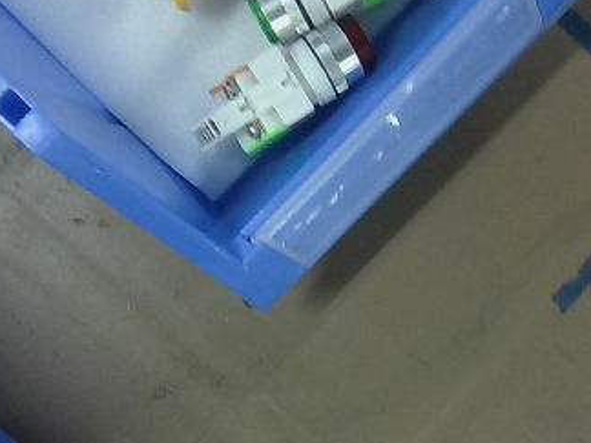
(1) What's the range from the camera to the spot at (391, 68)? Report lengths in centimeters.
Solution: approx. 34.6 cm
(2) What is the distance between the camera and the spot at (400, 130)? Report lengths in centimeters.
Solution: approx. 34.8 cm
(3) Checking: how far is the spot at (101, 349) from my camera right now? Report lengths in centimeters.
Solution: approx. 42.7 cm
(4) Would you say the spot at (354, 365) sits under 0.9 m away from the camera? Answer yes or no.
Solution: yes
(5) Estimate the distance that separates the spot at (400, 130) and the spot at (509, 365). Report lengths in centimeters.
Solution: approx. 14.3 cm
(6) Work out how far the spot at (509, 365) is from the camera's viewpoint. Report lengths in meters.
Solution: approx. 0.415 m
